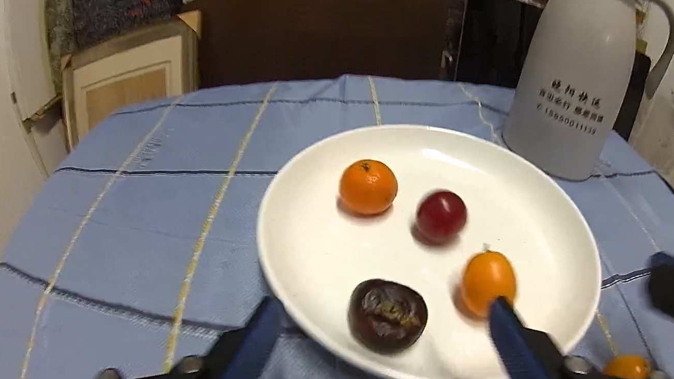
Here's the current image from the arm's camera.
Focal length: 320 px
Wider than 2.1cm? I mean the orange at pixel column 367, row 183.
Yes.
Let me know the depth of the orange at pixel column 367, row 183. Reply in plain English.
Seen from the camera, the orange at pixel column 367, row 183 lies at a depth of 22.9cm.
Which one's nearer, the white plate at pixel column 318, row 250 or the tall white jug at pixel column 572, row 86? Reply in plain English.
Comparing the white plate at pixel column 318, row 250 and the tall white jug at pixel column 572, row 86, the smaller distance from the camera belongs to the white plate.
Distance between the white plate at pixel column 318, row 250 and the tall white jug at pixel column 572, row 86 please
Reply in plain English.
The actual distance between the white plate at pixel column 318, row 250 and the tall white jug at pixel column 572, row 86 is close to 30.7cm.
